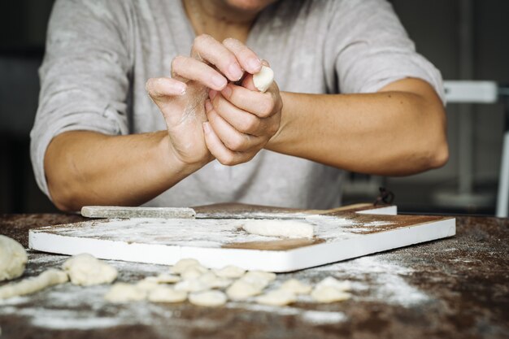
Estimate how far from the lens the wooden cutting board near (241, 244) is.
From the lens, the wooden cutting board near (241, 244) is about 1.110 meters away.

